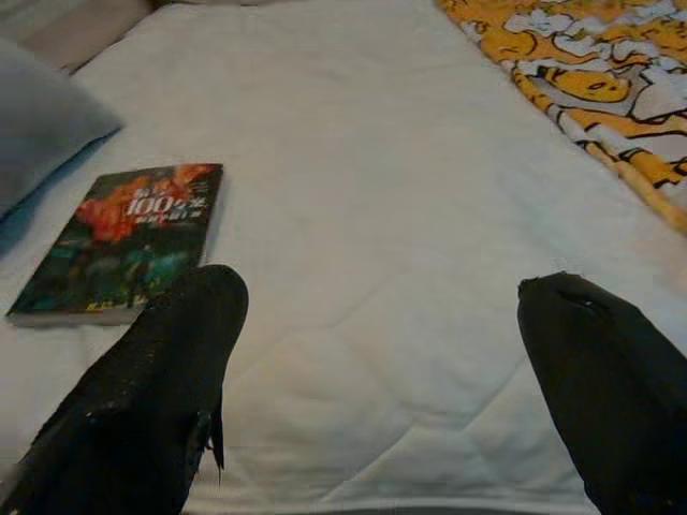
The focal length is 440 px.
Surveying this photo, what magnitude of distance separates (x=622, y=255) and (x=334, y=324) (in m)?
0.265

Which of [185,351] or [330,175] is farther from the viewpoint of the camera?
[330,175]

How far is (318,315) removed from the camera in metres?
0.350

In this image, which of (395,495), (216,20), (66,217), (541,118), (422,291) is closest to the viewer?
(395,495)

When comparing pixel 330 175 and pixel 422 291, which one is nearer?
pixel 422 291

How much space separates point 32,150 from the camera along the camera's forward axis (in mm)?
436

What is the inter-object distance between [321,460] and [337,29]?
832 millimetres

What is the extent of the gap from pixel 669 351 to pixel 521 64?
72.8cm

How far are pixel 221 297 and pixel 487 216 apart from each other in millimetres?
384

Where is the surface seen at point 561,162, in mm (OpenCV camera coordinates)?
(244, -112, 495)

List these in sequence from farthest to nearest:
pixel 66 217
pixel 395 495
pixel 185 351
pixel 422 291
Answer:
pixel 66 217 > pixel 422 291 > pixel 395 495 > pixel 185 351

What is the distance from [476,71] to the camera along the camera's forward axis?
2.286ft

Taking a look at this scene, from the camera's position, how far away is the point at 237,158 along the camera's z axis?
1.698 ft

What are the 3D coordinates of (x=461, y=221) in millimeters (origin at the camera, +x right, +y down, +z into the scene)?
(111, -38, 429)

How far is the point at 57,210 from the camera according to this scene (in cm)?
44.0

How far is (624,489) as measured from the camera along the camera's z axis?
2.55 inches

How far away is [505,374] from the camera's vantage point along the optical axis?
1.063 ft

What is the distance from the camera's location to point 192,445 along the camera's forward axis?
74 mm

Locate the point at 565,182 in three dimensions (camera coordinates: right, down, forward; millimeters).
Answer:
(233, -83, 467)

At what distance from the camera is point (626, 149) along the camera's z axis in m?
0.486

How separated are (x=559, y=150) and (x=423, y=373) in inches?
13.52

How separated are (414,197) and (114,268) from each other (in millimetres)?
291

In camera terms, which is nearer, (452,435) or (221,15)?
(452,435)
